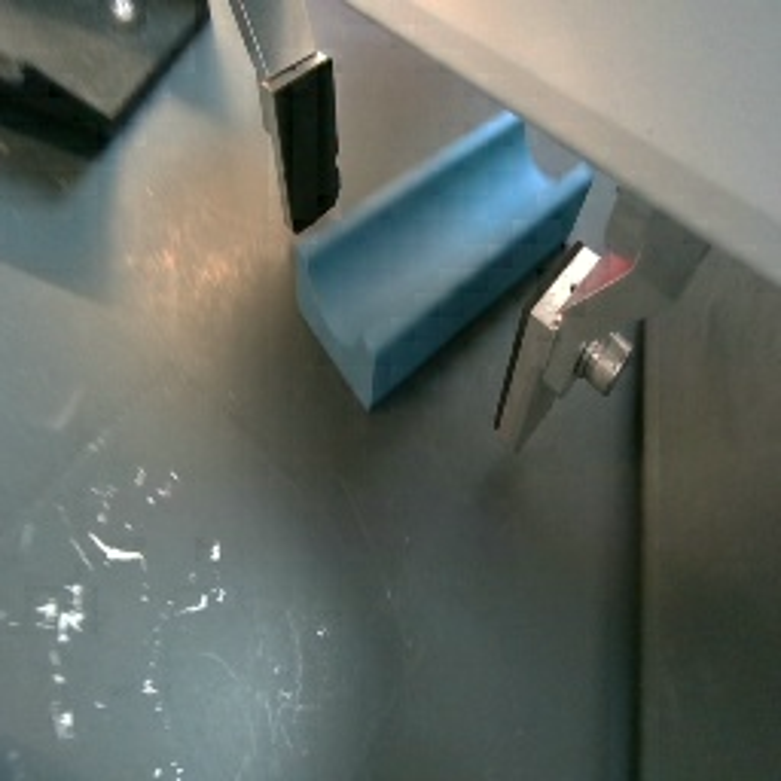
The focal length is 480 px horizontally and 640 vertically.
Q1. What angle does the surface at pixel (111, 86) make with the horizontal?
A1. 1°.

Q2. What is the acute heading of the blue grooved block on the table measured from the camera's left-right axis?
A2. 39°.

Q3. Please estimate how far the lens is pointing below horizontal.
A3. 57°.

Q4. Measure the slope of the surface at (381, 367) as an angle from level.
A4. 89°.

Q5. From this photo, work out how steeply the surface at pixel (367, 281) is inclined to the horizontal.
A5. 12°.

